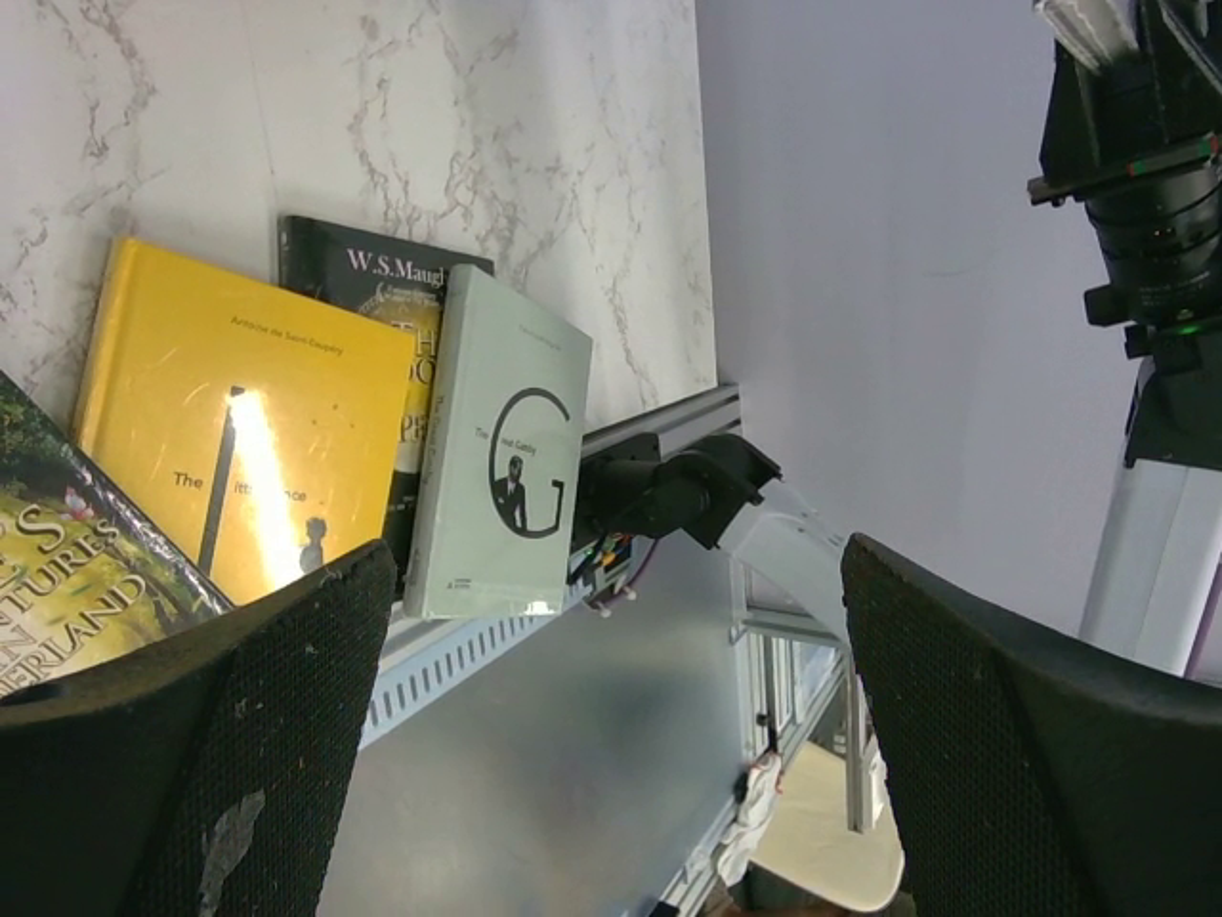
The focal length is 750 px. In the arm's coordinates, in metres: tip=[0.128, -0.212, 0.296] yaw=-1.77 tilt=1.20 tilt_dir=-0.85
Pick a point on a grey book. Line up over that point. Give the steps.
Grey book: at (503, 449)
Spot straight below the gripper: (61, 495)
Error right in the image: about 0.248 m
Error up in the image: about 0.011 m
Image right, in the arm's axes = (cos(yaw), sin(yaw)) = (cos(-1.77), sin(-1.77)) = (-0.198, -0.980)
Image up, in the arm's axes = (-sin(yaw), cos(yaw)) = (0.980, -0.198)
Move = error right * image right + error up * image up = 0.248 * (-0.198, -0.980) + 0.011 * (0.980, -0.198) = (-0.038, -0.245) m
Goal = tip + move = (0.128, -0.212) + (-0.038, -0.245) = (0.090, -0.457) m
Distance to move = sqrt((-0.038)^2 + (-0.245)^2) = 0.248 m
Already lined up (within 0.02 m)? 0.248 >= 0.02, so no
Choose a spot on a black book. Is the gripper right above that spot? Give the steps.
Black book: at (388, 277)
Spot straight below the gripper: (61, 495)
Error right in the image: about 0.170 m
Error up in the image: about 0.113 m
Image right, in the arm's axes = (cos(yaw), sin(yaw)) = (cos(-1.77), sin(-1.77)) = (-0.198, -0.980)
Image up, in the arm's axes = (-sin(yaw), cos(yaw)) = (0.980, -0.198)
Move = error right * image right + error up * image up = 0.170 * (-0.198, -0.980) + 0.113 * (0.980, -0.198) = (0.077, -0.189) m
Goal = tip + move = (0.128, -0.212) + (0.077, -0.189) = (0.205, -0.401) m
Distance to move = sqrt(0.077^2 + (-0.189)^2) = 0.204 m
Lined up (within 0.02 m)? 0.204 >= 0.02, so no
